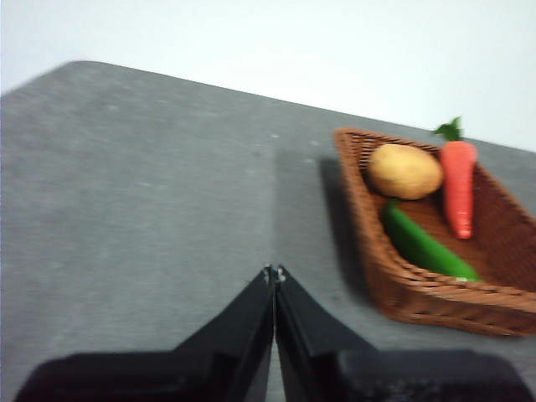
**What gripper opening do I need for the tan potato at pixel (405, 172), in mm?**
62 millimeters

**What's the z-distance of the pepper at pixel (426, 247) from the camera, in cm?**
33.1 centimeters

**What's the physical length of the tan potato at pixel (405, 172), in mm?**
91 millimeters

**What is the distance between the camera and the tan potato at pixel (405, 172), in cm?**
42.0 centimeters

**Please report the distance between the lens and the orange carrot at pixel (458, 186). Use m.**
0.436 meters

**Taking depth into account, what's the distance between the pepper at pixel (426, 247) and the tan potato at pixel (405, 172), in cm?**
11.6 centimeters

